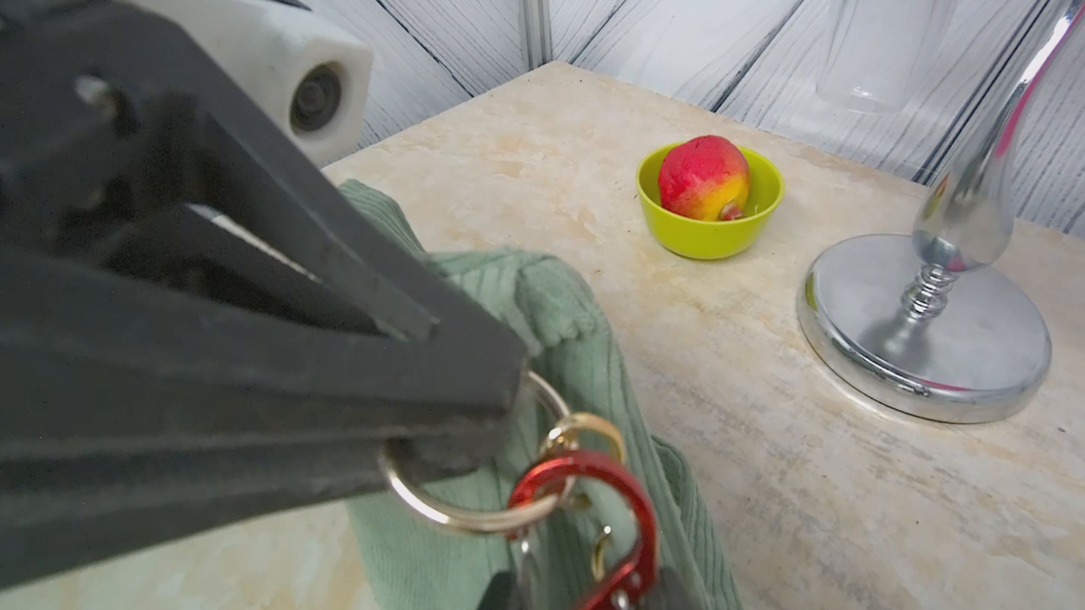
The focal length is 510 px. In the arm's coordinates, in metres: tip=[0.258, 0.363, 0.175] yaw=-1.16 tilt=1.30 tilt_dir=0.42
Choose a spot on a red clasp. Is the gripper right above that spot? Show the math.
Red clasp: pixel (642, 515)
Where the gripper would land: (581, 576)
Offset right in the picture ~ 0.011 m
Offset up in the picture ~ 0.002 m
Picture right, in the arm's axes = (cos(yaw), sin(yaw)) = (cos(-1.16), sin(-1.16)) = (0.399, -0.917)
Picture up, in the arm's axes = (-sin(yaw), cos(yaw)) = (0.917, 0.399)
Move = offset right * picture right + offset up * picture up = 0.011 * (0.399, -0.917) + 0.002 * (0.917, 0.399) = (0.006, -0.009) m
Goal = tip + move = (0.258, 0.363) + (0.006, -0.009) = (0.264, 0.354) m
Distance to move = sqrt(0.006**2 + (-0.009)**2) = 0.011 m
Lined up (within 0.02 m)? 0.011 < 0.02, so yes
